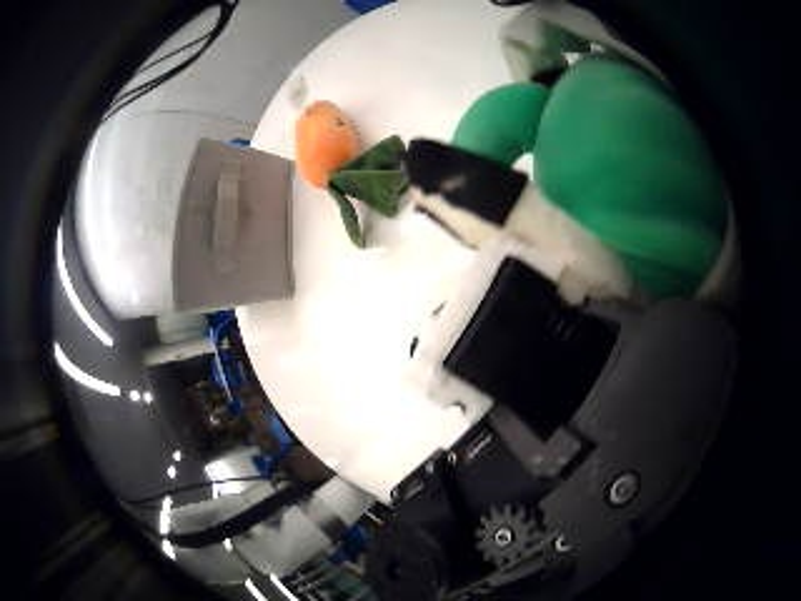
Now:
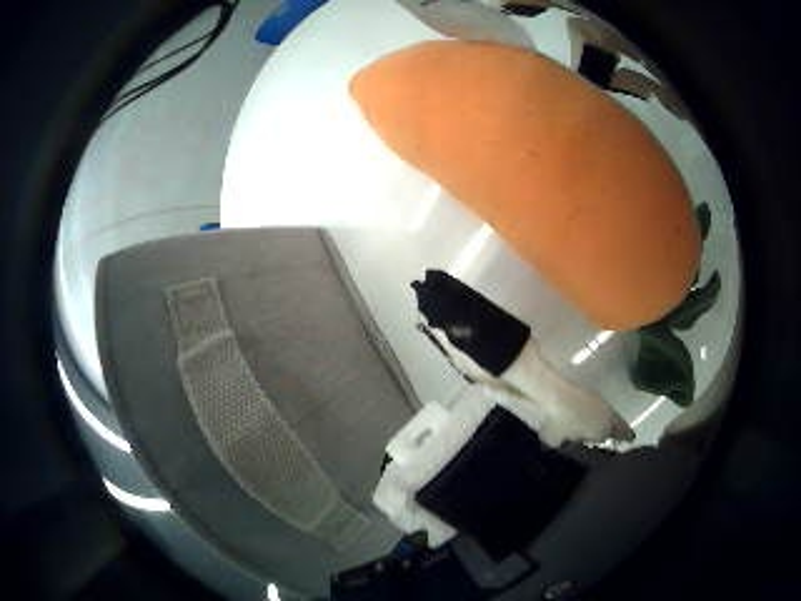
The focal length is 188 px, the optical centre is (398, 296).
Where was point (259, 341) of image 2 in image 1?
[244, 185]
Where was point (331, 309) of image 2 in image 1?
[274, 190]
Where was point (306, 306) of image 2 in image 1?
[265, 184]
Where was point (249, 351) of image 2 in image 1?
[239, 186]
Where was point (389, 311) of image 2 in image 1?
[297, 201]
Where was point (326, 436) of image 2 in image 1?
[244, 224]
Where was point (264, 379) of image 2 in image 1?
[238, 195]
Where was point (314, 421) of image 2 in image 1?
[244, 217]
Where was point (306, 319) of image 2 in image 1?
[263, 188]
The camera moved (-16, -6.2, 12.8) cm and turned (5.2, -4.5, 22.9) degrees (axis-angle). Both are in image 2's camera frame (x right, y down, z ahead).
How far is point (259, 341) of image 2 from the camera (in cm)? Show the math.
Same point in image 1: (244, 185)
Lens distortion: too large to triangulate
Depth by eye ≈ 7.3 cm
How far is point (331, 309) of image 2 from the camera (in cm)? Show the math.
Same point in image 1: (274, 190)
Lens distortion: too large to triangulate
Depth by eye ≈ 11.2 cm
